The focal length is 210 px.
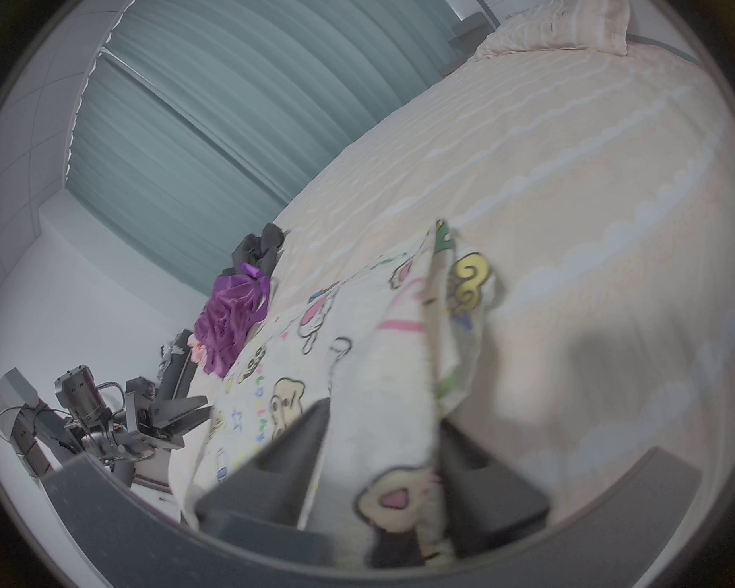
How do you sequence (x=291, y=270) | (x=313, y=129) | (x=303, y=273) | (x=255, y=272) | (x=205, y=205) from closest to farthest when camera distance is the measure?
(x=303, y=273)
(x=291, y=270)
(x=255, y=272)
(x=313, y=129)
(x=205, y=205)

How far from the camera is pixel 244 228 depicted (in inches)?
59.43

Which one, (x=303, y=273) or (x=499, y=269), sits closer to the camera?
(x=499, y=269)

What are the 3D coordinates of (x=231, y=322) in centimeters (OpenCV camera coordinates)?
(-23.6, 5.0, 31.4)

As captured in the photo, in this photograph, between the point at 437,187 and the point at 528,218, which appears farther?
the point at 437,187

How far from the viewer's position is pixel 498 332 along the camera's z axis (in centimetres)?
8.6

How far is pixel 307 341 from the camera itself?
0.561 ft

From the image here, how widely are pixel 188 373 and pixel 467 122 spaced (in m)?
2.499

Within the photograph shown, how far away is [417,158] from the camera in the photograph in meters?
0.258

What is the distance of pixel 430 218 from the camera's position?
166 mm

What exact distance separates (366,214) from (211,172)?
5.393 feet

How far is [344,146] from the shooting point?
1.177 metres

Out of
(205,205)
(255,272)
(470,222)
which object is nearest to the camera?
(470,222)

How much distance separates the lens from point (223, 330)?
1.260ft

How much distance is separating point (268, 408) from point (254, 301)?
253 millimetres

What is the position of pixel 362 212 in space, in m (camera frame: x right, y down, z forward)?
(-0.006, -0.111, 0.271)

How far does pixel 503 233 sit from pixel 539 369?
8.1 cm

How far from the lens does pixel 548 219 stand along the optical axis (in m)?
0.090

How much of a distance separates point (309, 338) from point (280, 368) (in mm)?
44

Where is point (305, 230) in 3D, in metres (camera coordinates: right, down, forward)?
(-0.137, -0.141, 0.435)

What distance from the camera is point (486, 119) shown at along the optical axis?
0.196 m

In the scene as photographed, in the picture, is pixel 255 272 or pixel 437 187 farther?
pixel 255 272

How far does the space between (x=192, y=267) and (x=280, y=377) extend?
233.8 cm
